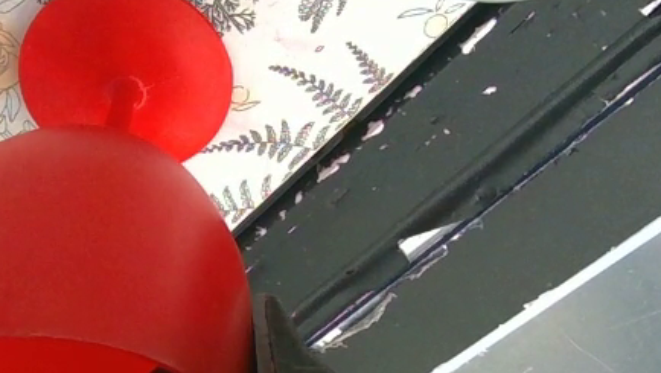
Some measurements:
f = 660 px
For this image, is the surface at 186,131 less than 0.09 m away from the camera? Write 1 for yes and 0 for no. 0
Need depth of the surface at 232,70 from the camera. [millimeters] 228
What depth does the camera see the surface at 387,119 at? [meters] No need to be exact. 0.25
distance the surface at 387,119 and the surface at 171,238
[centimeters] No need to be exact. 15
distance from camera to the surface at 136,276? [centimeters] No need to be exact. 10
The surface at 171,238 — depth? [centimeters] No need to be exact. 11
